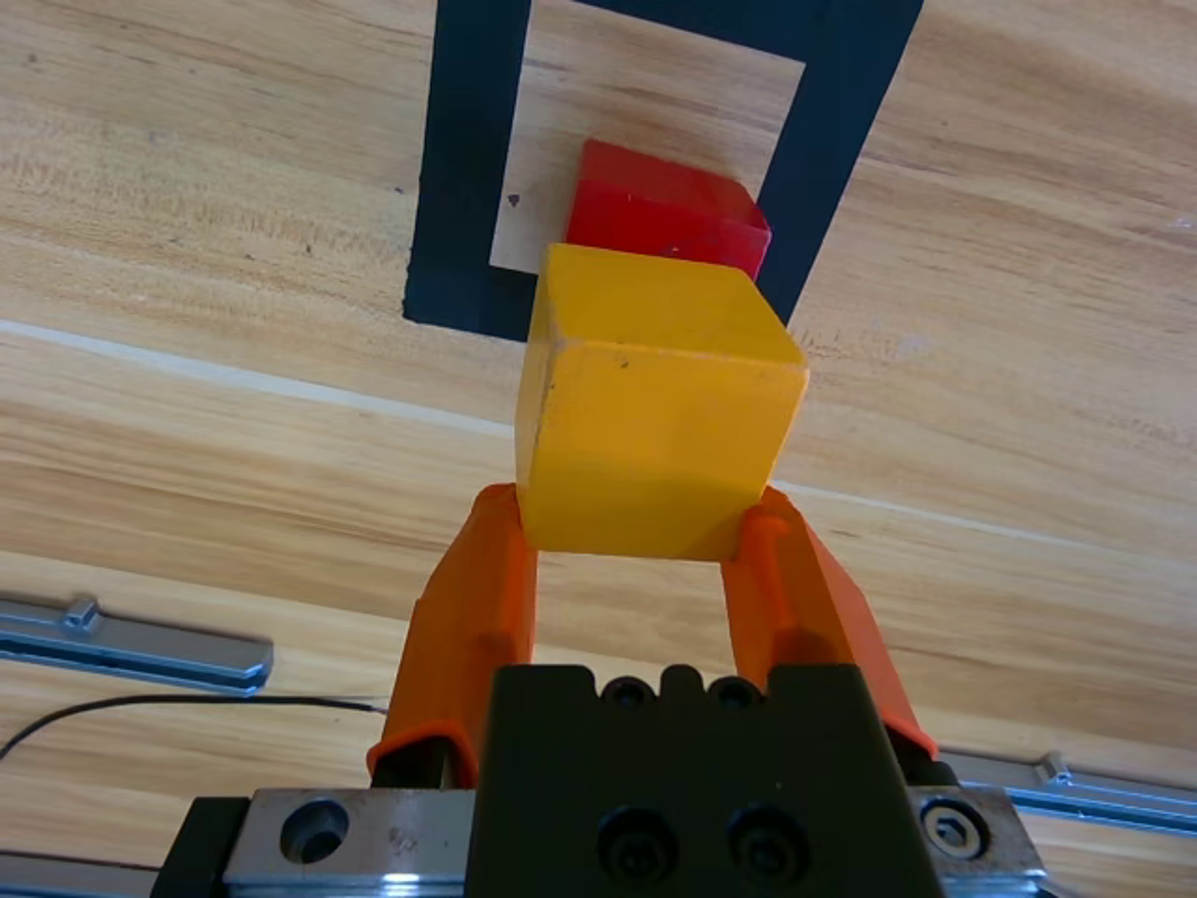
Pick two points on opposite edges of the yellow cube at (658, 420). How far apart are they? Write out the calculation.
Actual size: about 5.3 cm
Edge pixels: (640, 556), (680, 260)
Apparent size = sqrt((680 - 640)^2 + (556 - 260)^2) = 299 px
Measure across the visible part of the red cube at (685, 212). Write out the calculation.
Actual size: about 3.9 cm
Edge pixels: (577, 190), (768, 229)
Apparent size = sqrt((768 - 577)^2 + (229 - 190)^2) = 195 px
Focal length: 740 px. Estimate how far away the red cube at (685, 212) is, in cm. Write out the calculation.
Depth = focal length * actual size / apparent size = 740 * 3.9 / 195 = 14.8 cm
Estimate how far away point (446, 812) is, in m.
0.08
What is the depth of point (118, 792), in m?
0.33
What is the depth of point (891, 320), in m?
0.20
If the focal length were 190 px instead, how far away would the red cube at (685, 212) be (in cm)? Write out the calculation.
Depth = focal length * actual size / apparent size = 190 * 3.9 / 195 = 3.8 cm
